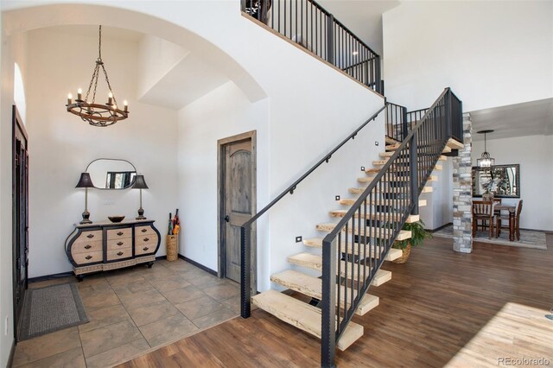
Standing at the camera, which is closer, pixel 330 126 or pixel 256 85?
pixel 256 85

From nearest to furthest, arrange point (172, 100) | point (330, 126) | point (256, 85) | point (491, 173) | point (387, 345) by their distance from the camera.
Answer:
point (387, 345) < point (256, 85) < point (330, 126) < point (172, 100) < point (491, 173)

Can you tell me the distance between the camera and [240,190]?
12.7 feet

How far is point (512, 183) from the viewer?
337 inches

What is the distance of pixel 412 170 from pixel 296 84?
1824mm

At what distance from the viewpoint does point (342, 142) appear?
4.21 m

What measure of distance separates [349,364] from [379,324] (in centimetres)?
75

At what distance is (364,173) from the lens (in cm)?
487

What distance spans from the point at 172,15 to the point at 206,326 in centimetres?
292

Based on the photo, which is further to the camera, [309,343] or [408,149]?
[408,149]

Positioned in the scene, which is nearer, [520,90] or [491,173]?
[520,90]

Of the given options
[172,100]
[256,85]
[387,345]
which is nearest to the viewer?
[387,345]

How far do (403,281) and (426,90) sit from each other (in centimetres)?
463

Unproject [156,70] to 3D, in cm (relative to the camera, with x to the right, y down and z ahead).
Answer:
(-184, -175, 410)

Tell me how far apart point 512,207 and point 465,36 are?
440cm

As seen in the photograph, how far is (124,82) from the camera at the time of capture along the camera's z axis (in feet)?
16.3

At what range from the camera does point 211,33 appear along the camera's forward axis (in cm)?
262

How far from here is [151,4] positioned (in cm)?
221

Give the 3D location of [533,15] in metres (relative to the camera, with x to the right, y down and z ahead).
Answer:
(4.77, -3.14, 4.96)

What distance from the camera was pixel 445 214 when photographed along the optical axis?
9328 millimetres

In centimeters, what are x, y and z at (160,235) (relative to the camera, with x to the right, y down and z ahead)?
(-212, 94, 488)

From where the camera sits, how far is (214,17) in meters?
2.65

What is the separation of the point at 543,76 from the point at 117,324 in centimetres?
770
